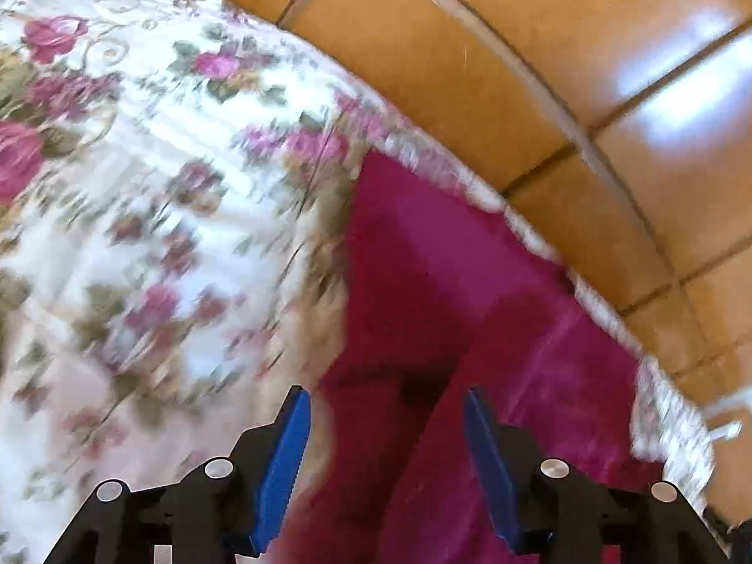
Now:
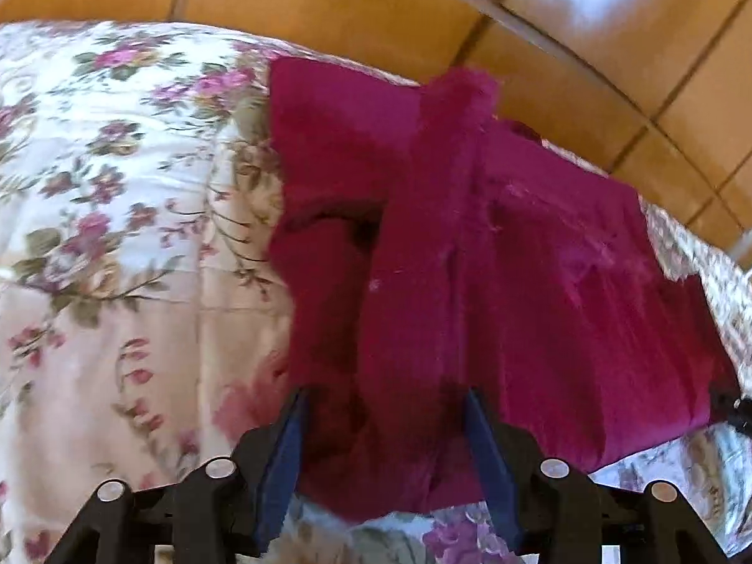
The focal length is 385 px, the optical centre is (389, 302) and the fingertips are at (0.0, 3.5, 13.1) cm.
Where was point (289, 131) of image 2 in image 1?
[369, 248]
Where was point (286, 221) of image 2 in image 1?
[345, 366]
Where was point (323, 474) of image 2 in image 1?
out of view
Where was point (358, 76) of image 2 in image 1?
[447, 199]
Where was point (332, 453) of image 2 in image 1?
out of view
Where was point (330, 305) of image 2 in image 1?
[370, 471]
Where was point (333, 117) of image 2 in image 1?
[411, 244]
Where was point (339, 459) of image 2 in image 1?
out of view
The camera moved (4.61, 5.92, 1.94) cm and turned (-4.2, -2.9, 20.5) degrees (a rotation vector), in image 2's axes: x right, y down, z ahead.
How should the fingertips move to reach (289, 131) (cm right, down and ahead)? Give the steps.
Same point in image 1: (369, 248)
Lens distortion: too large to triangulate
Depth by eye ~ 21.5 cm
Right of the camera ~ -6.2 cm
Down from the camera ~ -10.5 cm
Offset = (right, down, depth) - fingertips = (-6.2, -10.5, 21.5) - (0.0, 3.5, 13.1) = (-6.2, -14.0, 8.4) cm
Is that point where the fingertips would close? no
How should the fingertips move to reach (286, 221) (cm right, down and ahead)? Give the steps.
Same point in image 1: (345, 366)
Lens distortion: small
Corrected for the turn = (345, 366) rotated by (4.2, 2.9, -20.5) degrees = (384, 345)
Shift in y = 345 - 221 = 124 px
Pixels from centre = 345 - 302 = 43 px
Depth = (focal length * move down - pixels from centre * move ahead) / shift = (385 * 5.92 - 43 * 1.94) / 124 = (2279.2 - 83.42) / 124 = 2195.78 / 124 = 17.7 cm
Right of the camera ~ -5.0 cm
Down from the camera ~ -3.9 cm
Offset = (right, down, depth) - fingertips = (-5.0, -3.9, 17.7) - (0.0, 3.5, 13.1) = (-5.0, -7.4, 4.6) cm
Is that point where the fingertips would close? no
